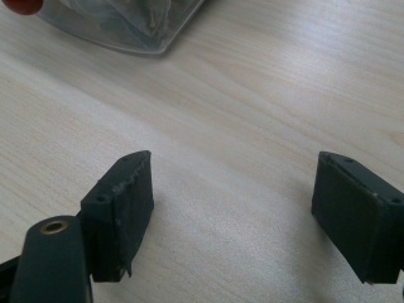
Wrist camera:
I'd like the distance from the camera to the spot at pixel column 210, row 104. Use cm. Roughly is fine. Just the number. 13
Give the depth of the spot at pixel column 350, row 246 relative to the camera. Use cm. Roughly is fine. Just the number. 7
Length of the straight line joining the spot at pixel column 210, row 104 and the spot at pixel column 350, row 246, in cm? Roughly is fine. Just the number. 9
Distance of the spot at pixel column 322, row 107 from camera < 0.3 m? Yes.
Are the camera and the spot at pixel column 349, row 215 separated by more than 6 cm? Yes.
